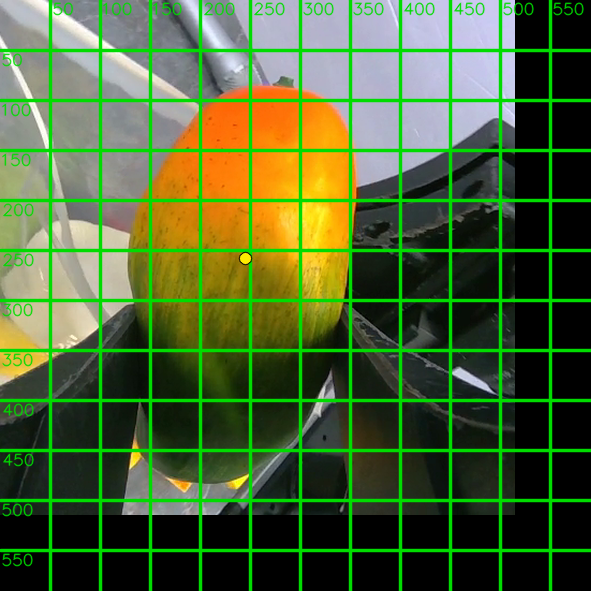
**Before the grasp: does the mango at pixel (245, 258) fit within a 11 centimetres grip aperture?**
Yes

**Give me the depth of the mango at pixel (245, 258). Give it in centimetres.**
About 10.7 centimetres

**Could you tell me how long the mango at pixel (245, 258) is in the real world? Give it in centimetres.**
About 10.7 centimetres

